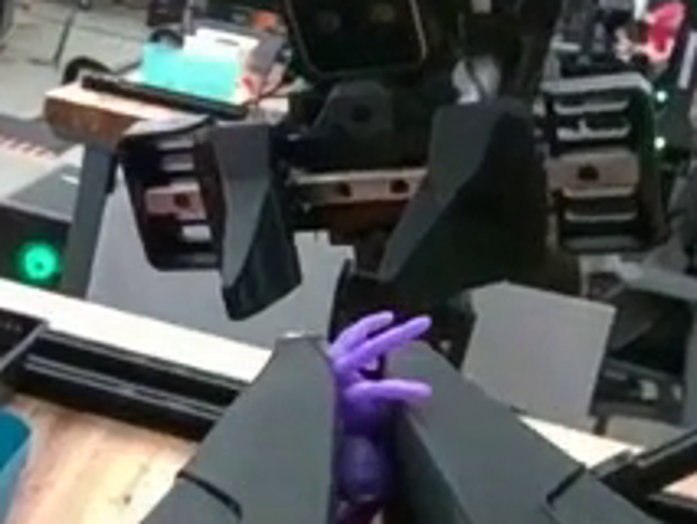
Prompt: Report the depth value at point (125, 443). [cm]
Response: Around 68.1 cm.

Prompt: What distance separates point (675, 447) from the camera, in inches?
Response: Around 27.3 in.

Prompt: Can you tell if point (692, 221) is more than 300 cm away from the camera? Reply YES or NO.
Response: NO.

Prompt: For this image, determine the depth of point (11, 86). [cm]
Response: Around 507.1 cm.

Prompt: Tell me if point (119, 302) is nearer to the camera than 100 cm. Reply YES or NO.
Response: NO.

